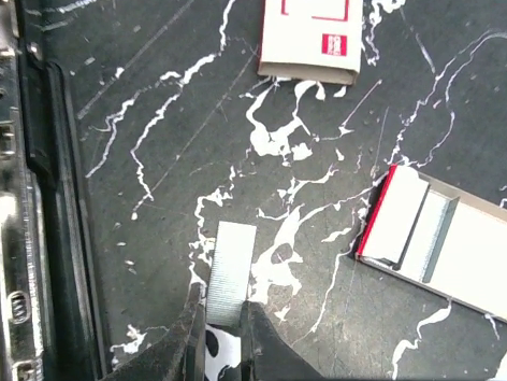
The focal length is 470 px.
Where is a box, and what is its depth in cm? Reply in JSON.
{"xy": [312, 22], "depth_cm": 18.1}
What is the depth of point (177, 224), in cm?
17.9
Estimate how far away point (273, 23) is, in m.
0.180
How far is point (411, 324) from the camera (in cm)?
17.9
